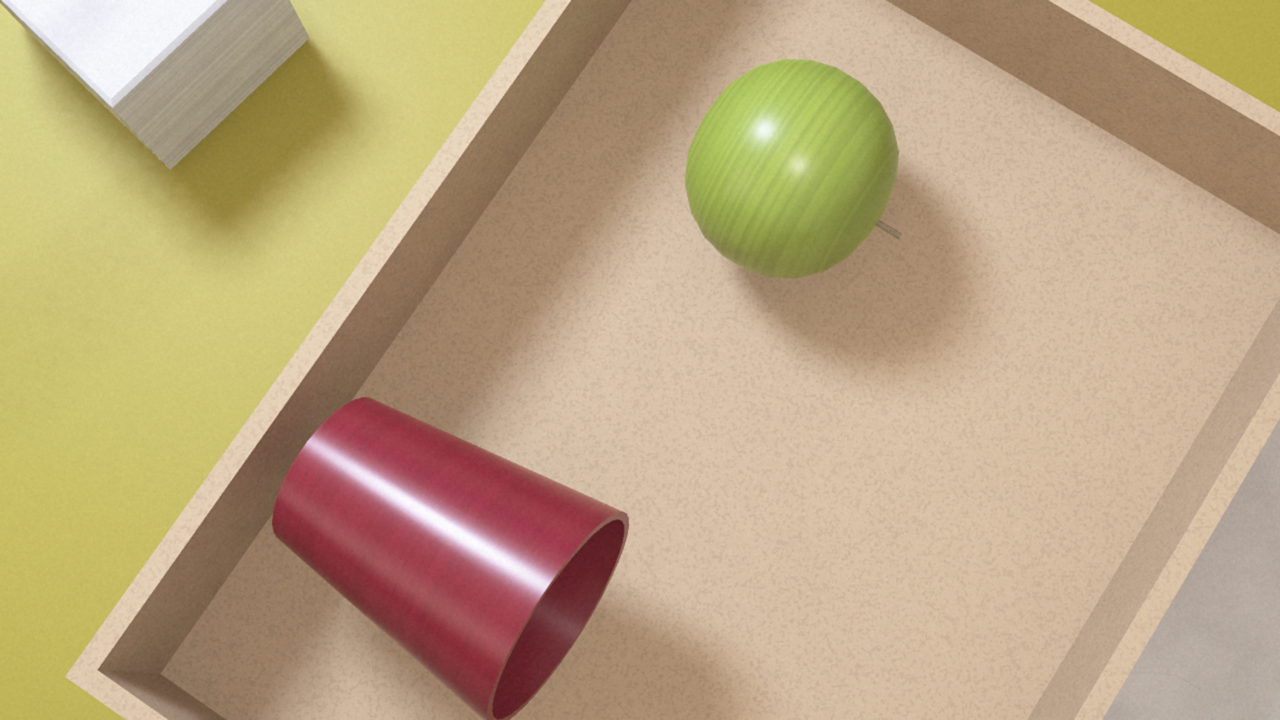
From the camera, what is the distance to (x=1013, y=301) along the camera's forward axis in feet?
2.16

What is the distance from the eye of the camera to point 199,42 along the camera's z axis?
0.62 meters

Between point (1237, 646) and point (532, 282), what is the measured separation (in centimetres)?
30.6

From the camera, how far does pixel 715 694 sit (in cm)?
63.0

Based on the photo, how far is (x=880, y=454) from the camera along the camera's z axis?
64.7cm

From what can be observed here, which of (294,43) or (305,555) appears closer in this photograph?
(305,555)

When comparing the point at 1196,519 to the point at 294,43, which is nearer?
the point at 1196,519

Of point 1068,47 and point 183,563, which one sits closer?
point 183,563

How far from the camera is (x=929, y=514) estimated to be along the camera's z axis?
642mm

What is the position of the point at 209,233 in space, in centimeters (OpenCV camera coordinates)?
(-17.5, -5.1, 67.4)

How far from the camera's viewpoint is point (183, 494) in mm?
653

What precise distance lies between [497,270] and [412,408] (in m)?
0.07

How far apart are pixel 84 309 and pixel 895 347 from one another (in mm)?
325

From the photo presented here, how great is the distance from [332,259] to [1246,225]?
367 millimetres

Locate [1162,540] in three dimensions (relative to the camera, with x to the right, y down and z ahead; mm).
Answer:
(187, 64, 593)

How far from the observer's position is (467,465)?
56.0cm

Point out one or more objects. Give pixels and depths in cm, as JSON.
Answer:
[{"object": "cup", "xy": [450, 549], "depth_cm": 54.0}]

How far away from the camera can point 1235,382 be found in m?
0.64
